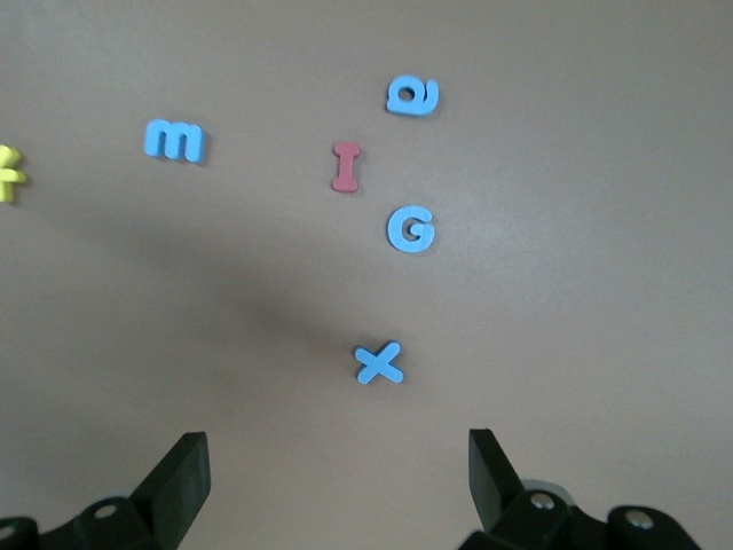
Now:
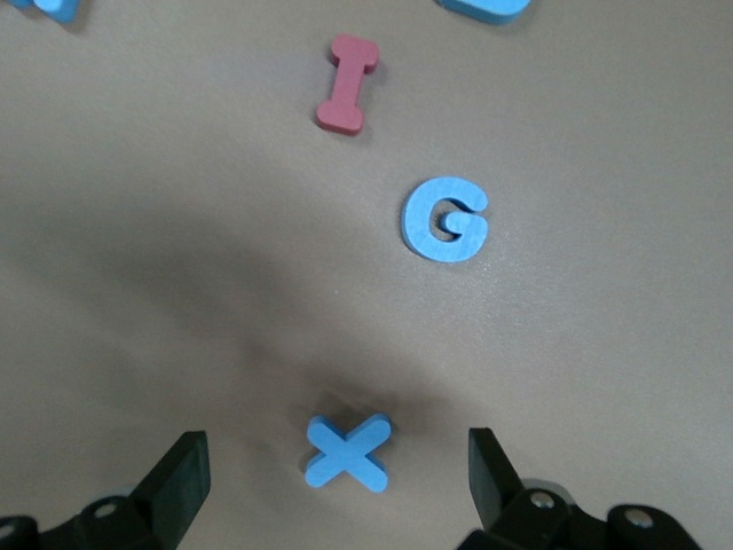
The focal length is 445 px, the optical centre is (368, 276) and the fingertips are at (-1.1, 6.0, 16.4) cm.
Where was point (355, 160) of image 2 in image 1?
[357, 205]
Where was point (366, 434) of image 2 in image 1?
[387, 351]
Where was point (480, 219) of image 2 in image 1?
[429, 226]
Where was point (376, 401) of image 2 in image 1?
[389, 333]
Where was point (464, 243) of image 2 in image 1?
[422, 240]
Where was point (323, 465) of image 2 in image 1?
[366, 371]
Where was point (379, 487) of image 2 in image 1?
[399, 379]
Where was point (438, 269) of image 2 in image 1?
[411, 257]
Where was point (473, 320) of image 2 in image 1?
[437, 282]
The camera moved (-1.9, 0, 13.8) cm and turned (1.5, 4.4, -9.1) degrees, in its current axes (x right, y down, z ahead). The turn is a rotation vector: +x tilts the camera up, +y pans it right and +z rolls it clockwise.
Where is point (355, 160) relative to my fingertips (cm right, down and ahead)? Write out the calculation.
In image 1: (357, 205)
Lens distortion: small
Without the rotation = (357, 205) rotated by (-1.5, -4.4, 9.1) degrees = (333, 213)
Shift in y = 213 - 160 = 53 px
Pixels from centre = 213 - 276 = -63 px
Depth = (focal length × move down - pixels from centre × move ahead) / shift = (445 × 0 - (-63) × 13.8) / 53 = (0 - (-869.4)) / 53 = 869.4 / 53 = 16.4 cm
Right of the camera = (x - centre x) × depth / focal length = (355 - 368) × 16.4 / 445 = -0.5 cm
Down from the camera = (y - centre y) × depth / focal length = (160 - 276) × 16.4 / 445 = -4.3 cm
Offset = (right, down, depth) - fingertips = (-0.5, -4.3, 16.4) - (-1.1, 6.0, 16.4) = (0.6, -10.3, 0.0) cm
Is that point where the fingertips would close? no
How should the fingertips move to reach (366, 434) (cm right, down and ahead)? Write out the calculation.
In image 1: (387, 351)
Lens distortion: small
Without the rotation = (387, 351) rotated by (-1.5, -4.4, 9.1) degrees = (340, 362)
Shift in y = 362 - 434 = -72 px
Pixels from centre = 362 - 276 = 86 px
Depth = (focal length × move down - pixels from centre × move ahead) / shift = (445 × 0 - 86 × 13.8) / (-72) = (0 - 1186.8) / (-72) = -1186.8 / (-72) = 16.5 cm
Right of the camera = (x - centre x) × depth / focal length = (366 - 368) × 16.5 / 445 = -0.1 cm
Down from the camera = (y - centre y) × depth / focal length = (434 - 276) × 16.5 / 445 = 5.9 cm
Offset = (right, down, depth) - fingertips = (-0.1, 5.9, 16.5) - (-1.1, 6.0, 16.4) = (1.0, -0.1, 0.1) cm
Is that point where the fingertips would close? yes
